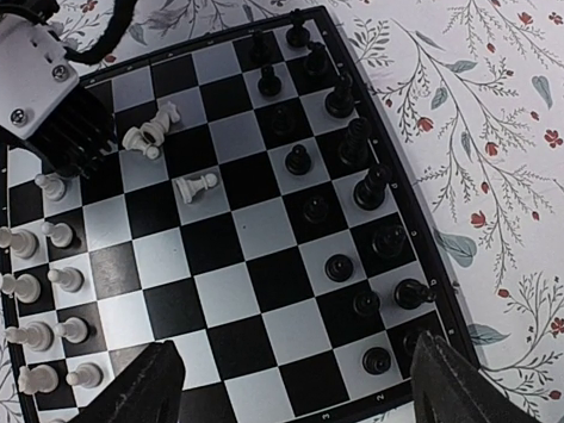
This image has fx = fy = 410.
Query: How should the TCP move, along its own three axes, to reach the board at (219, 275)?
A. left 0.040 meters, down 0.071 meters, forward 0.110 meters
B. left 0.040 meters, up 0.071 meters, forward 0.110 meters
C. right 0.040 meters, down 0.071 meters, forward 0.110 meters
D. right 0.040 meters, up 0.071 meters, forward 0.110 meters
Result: A.
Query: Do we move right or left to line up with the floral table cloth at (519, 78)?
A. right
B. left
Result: A.
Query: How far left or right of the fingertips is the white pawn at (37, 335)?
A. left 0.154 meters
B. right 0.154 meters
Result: A.
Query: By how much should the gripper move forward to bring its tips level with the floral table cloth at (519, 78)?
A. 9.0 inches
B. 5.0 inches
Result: A.
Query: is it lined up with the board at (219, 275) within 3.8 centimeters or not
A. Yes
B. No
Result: B.
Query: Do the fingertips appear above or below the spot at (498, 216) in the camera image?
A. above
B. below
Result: B.
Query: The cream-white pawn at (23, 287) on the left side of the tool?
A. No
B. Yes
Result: B.
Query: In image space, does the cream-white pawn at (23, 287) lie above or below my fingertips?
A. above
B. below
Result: A.
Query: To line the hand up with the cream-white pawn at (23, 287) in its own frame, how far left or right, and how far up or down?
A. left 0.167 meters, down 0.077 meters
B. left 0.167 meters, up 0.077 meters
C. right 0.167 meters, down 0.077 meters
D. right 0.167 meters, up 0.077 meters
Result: A.
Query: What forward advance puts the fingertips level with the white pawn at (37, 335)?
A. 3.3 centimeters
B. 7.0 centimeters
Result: B.
